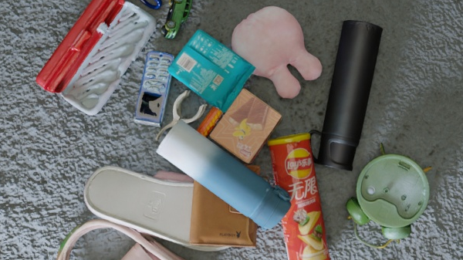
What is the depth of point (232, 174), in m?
1.058
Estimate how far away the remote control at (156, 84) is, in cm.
120.1
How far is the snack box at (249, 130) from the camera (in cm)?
115.3
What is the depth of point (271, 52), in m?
1.162
